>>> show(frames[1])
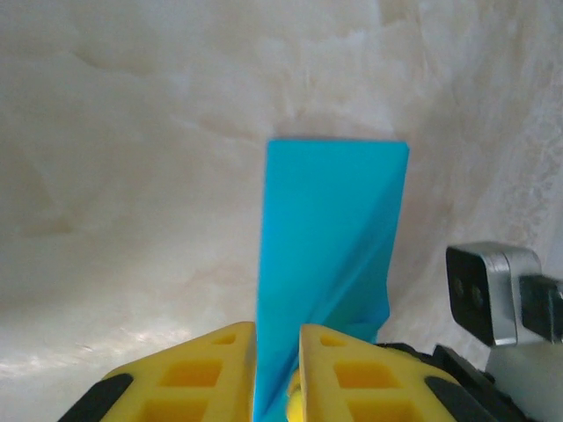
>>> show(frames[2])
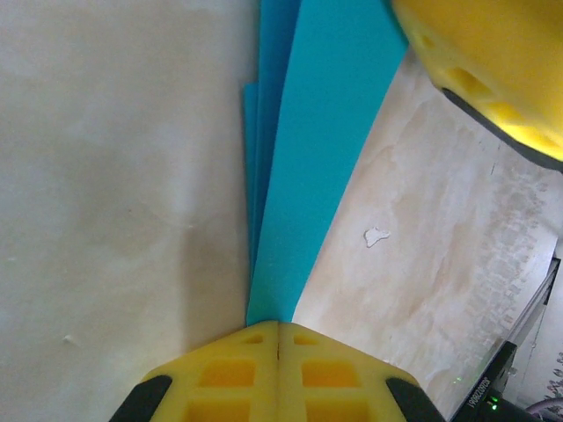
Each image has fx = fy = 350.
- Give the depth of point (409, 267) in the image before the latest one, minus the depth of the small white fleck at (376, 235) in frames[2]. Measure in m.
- 0.105 m
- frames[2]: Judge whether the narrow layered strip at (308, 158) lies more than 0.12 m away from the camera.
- no
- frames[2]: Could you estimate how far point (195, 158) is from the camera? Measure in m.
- approximately 0.065 m
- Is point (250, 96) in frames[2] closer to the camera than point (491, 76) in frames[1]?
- yes
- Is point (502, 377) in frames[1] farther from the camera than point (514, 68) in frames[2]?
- yes
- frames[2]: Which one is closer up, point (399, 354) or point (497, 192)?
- point (399, 354)
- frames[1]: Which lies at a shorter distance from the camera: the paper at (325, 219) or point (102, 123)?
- point (102, 123)
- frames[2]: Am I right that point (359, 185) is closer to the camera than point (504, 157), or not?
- yes
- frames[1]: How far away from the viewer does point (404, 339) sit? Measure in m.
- approximately 0.247 m
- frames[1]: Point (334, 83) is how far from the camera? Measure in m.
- approximately 0.141 m
